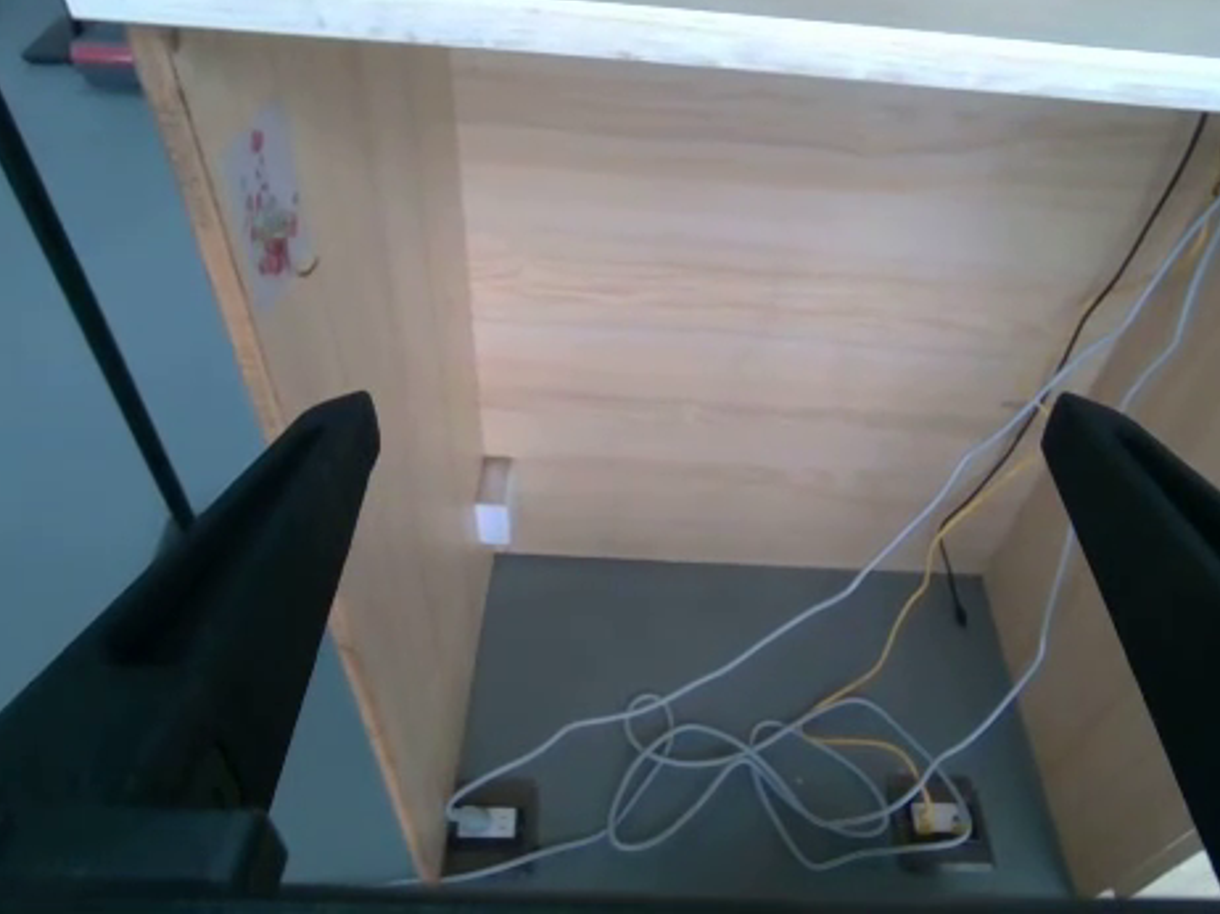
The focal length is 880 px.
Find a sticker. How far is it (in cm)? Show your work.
Location: (260, 170)
Edges: (249, 126), (284, 292)
Apparent size = √((284 − 249)² + (292 − 126)²) = 170 px
Actual size ≈ 7.9 cm
Depth = focal length × actual size ÷ apparent size = 880 × 7.9 ÷ 170 = 40.9 cm
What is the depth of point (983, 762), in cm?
120.7
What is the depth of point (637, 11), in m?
0.277
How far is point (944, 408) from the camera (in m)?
1.146
